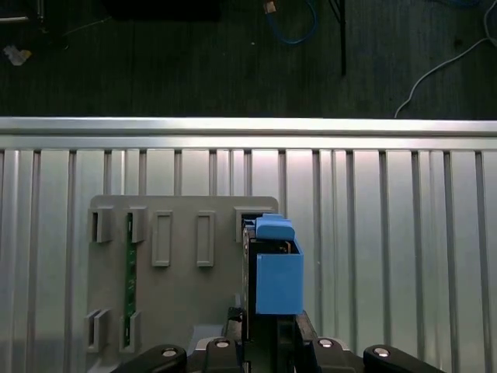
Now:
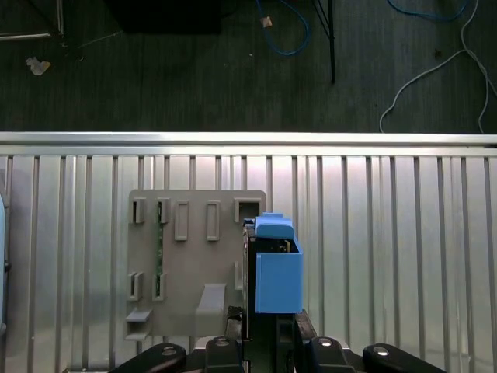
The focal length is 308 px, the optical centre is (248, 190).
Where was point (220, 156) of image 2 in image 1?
[215, 150]
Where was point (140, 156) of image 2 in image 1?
[107, 150]
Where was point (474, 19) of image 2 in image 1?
out of view
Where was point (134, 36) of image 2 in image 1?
[124, 23]
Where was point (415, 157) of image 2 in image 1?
[477, 152]
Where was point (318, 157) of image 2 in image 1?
[348, 151]
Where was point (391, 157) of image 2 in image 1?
[445, 152]
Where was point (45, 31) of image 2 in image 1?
[22, 14]
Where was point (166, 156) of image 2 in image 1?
[142, 150]
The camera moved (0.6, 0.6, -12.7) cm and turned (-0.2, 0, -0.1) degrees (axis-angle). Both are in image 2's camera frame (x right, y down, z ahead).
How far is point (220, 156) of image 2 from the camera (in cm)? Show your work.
In image 1: (215, 150)
Lens distortion: small
Without the rotation = (215, 150) rotated by (0.2, 0, 0.1) degrees = (215, 149)
Disparity in y = 149 - 156 = -7 px, too small to triangulate
Depth by eye ≈ 48.0 cm
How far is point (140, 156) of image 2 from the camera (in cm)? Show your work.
In image 1: (107, 150)
Lens distortion: small
Without the rotation = (107, 150) rotated by (0.2, 0, 0.1) degrees = (107, 149)
Disparity in x = 107 - 140 = -33 px
Pixels from centre = 107 - 248 = -141 px
Depth = (focal length × move right - pixels from centre × move ahead) / disparity = (308 × 0.6 - (-141) × (-12.7)) / (-33) = (184.8 - 1790.7) / (-33) = -1605.9 / (-33) = 48.7 cm
